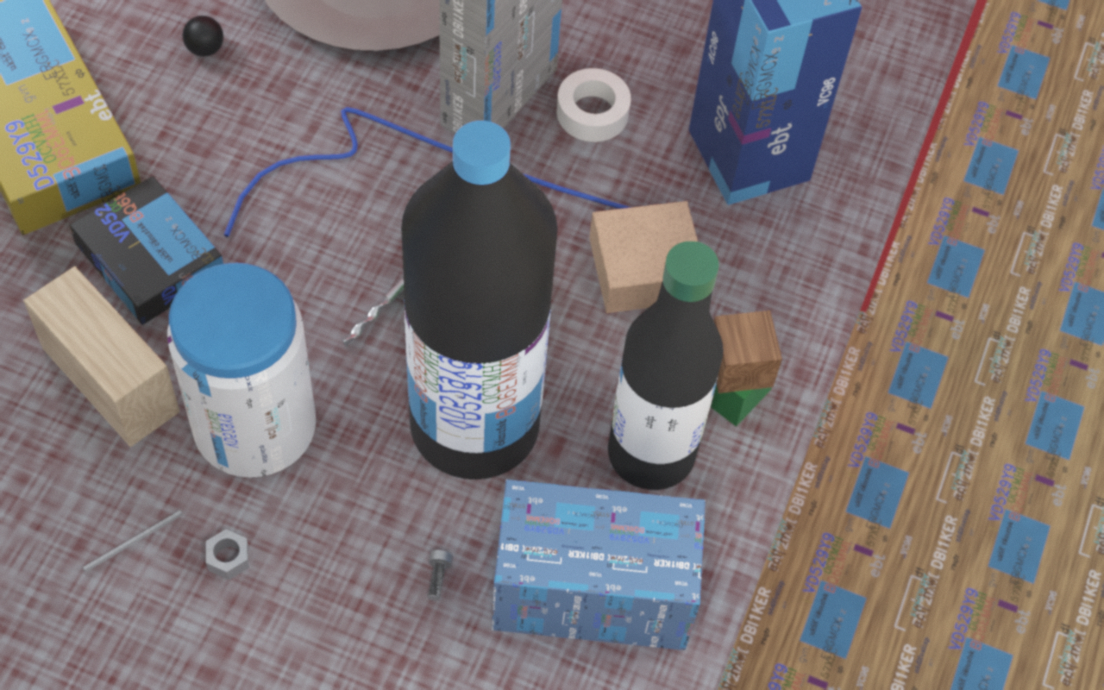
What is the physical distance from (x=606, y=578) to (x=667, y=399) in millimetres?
113

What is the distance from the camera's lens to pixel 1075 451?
6.926 feet

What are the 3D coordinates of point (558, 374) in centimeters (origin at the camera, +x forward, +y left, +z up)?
(121.5, -0.4, -2.0)

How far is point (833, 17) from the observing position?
3.743 ft

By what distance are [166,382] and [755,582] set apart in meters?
0.404

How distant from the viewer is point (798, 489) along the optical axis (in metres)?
2.068

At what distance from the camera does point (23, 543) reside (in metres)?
1.133

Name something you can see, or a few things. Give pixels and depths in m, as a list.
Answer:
- ball (203,35): 1.316 m
- block (103,355): 1.133 m

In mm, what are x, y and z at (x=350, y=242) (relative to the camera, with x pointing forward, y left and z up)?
(1262, 144, 73)

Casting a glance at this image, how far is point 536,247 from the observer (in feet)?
3.198

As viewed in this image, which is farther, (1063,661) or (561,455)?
(1063,661)

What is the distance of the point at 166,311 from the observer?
48.25 inches

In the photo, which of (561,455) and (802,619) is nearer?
(561,455)

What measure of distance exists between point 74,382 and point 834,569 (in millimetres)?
1076

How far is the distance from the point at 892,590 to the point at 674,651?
94.7cm

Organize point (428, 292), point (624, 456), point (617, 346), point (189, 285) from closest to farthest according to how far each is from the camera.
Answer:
point (428, 292)
point (189, 285)
point (624, 456)
point (617, 346)

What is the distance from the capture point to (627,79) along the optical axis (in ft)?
4.426

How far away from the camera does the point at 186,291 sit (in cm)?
106.5
